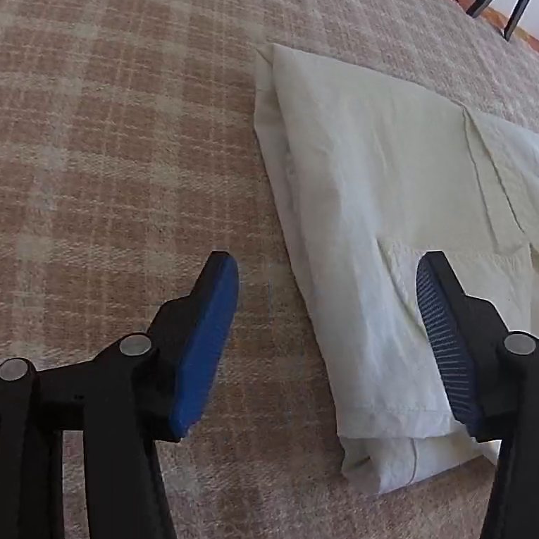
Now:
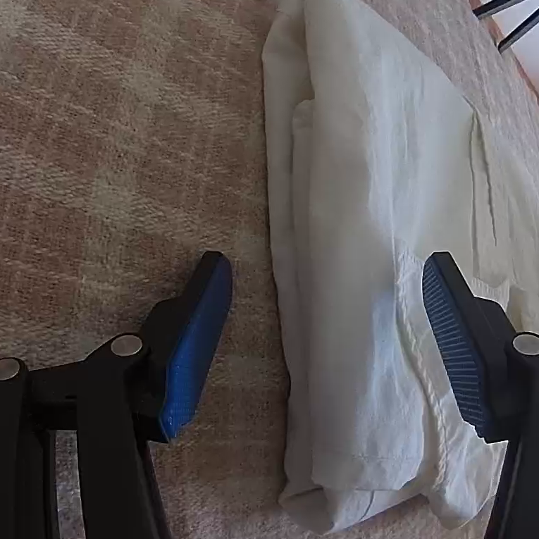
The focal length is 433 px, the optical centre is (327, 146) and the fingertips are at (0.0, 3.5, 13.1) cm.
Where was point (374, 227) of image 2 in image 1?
[352, 229]
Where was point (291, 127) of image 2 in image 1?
[286, 176]
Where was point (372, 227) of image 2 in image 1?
[352, 236]
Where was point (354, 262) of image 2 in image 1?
[340, 266]
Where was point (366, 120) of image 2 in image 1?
[331, 153]
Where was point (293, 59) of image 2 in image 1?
[277, 123]
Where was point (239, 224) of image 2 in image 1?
[263, 259]
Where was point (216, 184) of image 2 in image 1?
[238, 233]
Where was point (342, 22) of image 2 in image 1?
[300, 82]
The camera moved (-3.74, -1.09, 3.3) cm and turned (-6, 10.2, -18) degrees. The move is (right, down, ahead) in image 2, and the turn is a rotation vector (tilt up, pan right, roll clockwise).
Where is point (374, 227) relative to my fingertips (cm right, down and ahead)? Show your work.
Same point in image 1: (352, 229)
Lens distortion: small
Without the rotation = (352, 229) rotated by (6, -10.2, 18) degrees = (256, 176)
Disparity in x = 256 − 374 = -118 px
Pixels from centre = 256 − 327 = -71 px
Depth = (focal length × move right − pixels from centre × move ahead) ÷ disparity = (433 × (-3.74) − (-71) × 3.3) ÷ (-118) = (-1619.42 − (-234.3)) ÷ (-118) = -1385.12 ÷ (-118) = 11.7 cm
Right of the camera = (x − centre x) × depth ÷ focal length = (374 − 327) × 11.7 ÷ 433 = 1.3 cm
Down from the camera = (y − centre y) × depth ÷ focal length = (227 − 146) × 11.7 ÷ 433 = 2.2 cm
From the fingertips = (right, down, depth) − fingertips = (1.3, 2.2, 11.7) − (0.0, 3.5, 13.1) = (1.3, -1.3, -1.4) cm
Between the fingers? maybe
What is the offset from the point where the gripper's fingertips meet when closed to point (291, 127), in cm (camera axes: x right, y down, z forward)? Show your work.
Same point in image 1: (286, 176)
Lens distortion: small
Without the rotation = (286, 176) rotated by (6, -10.2, 18) degrees = (207, 105)
Disparity in x = 207 − 291 = -84 px
Pixels from centre = 207 − 327 = -120 px
Depth = (focal length × move right − pixels from centre × move ahead) ÷ disparity = (433 × (-3.74) − (-120) × 3.3) ÷ (-84) = (-1619.42 − (-396)) ÷ (-84) = -1223.42 ÷ (-84) = 14.6 cm
Right of the camera = (x − centre x) × depth ÷ focal length = (291 − 327) × 14.6 ÷ 433 = -1.2 cm
Down from the camera = (y − centre y) × depth ÷ focal length = (127 − 146) × 14.6 ÷ 433 = -0.6 cm
From the fingertips = (right, down, depth) − fingertips = (-1.2, -0.6, 14.6) − (0.0, 3.5, 13.1) = (-1.2, -4.1, 1.5) cm
Between the fingers? no
